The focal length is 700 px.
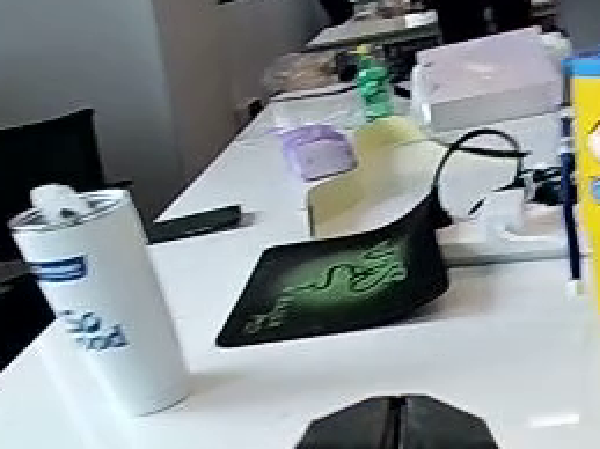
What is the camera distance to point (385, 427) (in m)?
0.079

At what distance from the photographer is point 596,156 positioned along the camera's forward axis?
51.0 cm

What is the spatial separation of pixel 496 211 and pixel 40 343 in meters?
0.493

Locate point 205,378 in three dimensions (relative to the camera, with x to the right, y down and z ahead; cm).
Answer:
(-8.3, 13.4, 61.2)

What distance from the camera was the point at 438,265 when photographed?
2.181ft

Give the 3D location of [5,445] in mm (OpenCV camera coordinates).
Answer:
(-237, 179, 578)

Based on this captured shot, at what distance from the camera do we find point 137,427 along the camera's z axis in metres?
0.557

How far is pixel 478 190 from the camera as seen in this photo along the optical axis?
91.5 centimetres

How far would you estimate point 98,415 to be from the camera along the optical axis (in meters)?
0.592

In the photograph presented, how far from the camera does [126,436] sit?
0.548 meters

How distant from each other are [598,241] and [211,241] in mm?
575

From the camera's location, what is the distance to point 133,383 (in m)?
0.565

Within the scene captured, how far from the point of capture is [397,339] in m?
0.605

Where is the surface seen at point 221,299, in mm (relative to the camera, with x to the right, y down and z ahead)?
(-85, 83, 779)
